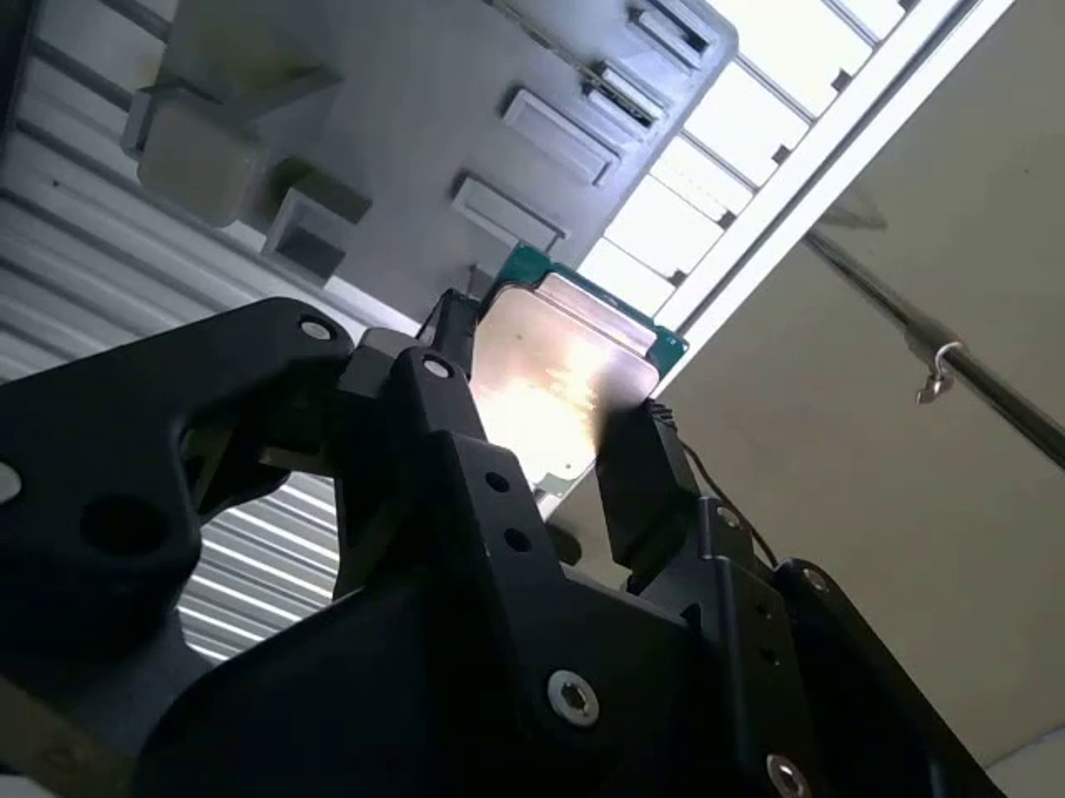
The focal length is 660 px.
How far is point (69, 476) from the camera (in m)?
0.062
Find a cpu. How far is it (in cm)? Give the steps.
Pixel: (564, 358)
Edges: (472, 328), (606, 413)
Size in pixels = √((606 − 472)² + (413 − 328)²) = 159 px
Physical size ≈ 3.6 cm
Distance from the camera = focal length × physical size / size in pixels = 660 × 3.6 / 159 = 14.9 cm
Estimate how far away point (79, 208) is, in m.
0.341
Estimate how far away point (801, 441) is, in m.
1.417
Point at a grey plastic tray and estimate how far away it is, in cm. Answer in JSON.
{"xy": [416, 115], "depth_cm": 31.2}
